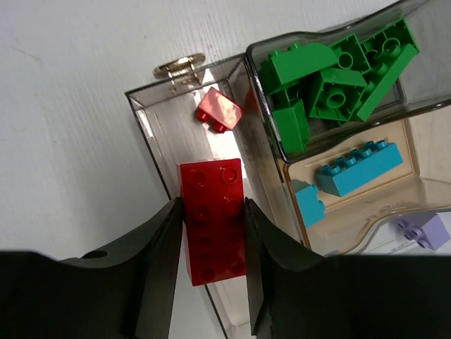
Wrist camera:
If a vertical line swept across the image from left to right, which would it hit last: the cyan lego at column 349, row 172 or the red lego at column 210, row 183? the cyan lego
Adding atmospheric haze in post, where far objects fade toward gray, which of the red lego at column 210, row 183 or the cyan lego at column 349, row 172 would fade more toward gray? the cyan lego
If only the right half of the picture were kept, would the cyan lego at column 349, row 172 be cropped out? no
